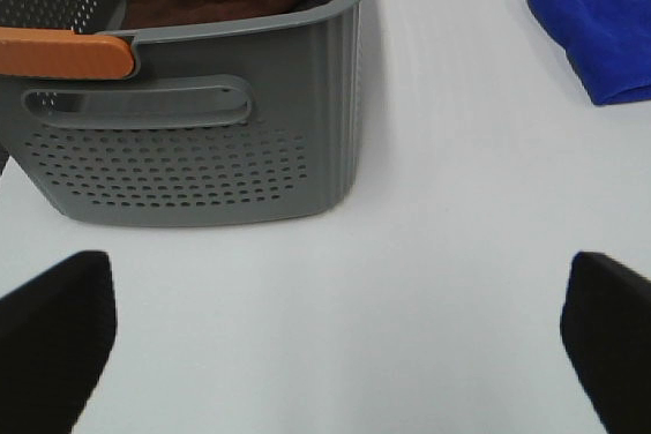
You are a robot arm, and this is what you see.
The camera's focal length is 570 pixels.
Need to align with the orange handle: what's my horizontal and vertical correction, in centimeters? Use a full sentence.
To point right at the orange handle, I need to shift 13.3 centimetres left and 1.7 centimetres up.
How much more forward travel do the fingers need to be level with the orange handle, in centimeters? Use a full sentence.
The forward distance from the fingertips along the gripper's pointing direction to the orange handle is 16.5 centimetres.
